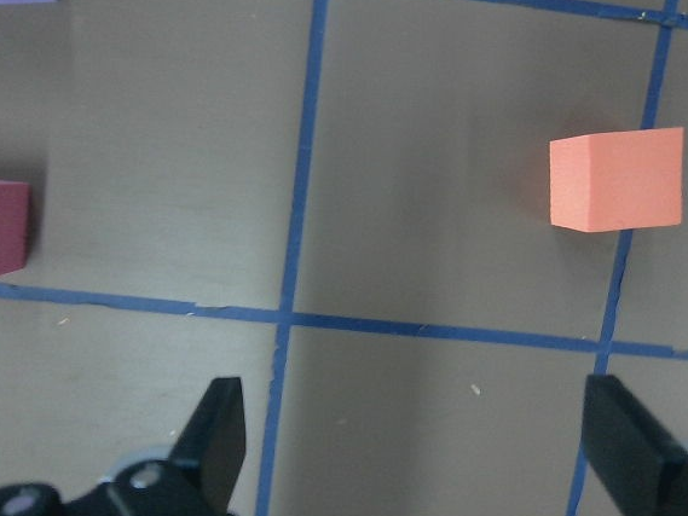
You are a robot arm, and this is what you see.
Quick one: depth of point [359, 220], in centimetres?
40.0 cm
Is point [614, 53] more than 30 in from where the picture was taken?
No
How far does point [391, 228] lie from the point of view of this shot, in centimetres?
40.1 cm
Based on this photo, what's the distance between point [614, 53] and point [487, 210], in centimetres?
14.1 cm
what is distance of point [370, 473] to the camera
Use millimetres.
428 mm
